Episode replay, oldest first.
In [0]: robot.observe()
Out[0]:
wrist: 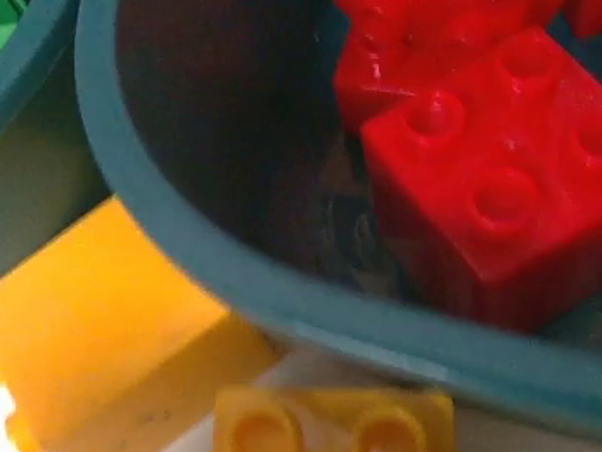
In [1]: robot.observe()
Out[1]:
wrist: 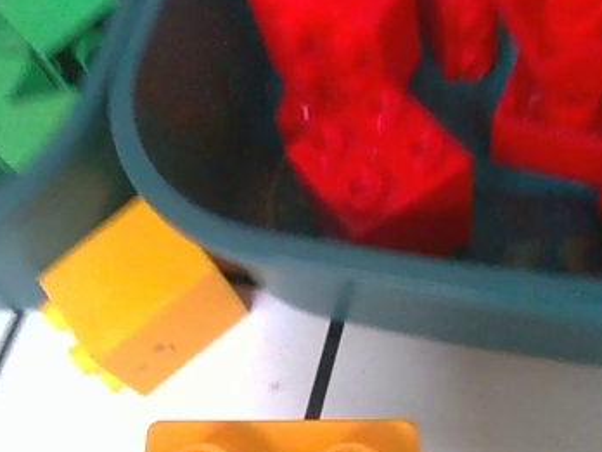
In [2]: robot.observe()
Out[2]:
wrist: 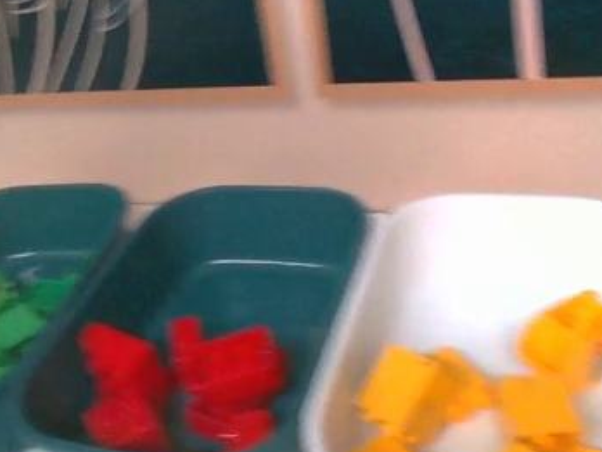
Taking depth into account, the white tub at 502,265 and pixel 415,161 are 11.6 cm apart.
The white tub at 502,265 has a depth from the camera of 45.9 cm.
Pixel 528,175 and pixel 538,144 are 2.6 cm apart.
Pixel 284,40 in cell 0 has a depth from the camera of 14.0 cm.
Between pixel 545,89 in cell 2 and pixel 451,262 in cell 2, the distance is 13.5 cm.
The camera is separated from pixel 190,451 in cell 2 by 37.8 cm.
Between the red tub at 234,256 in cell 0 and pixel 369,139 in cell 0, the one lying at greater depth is pixel 369,139 in cell 0.
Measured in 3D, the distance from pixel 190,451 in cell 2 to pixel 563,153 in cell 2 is 32.9 cm.
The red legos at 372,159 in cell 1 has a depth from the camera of 16.0 cm.
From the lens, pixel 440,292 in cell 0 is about 11.1 cm away.
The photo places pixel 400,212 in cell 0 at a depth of 10.8 cm.
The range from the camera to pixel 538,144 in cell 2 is 50.0 cm.
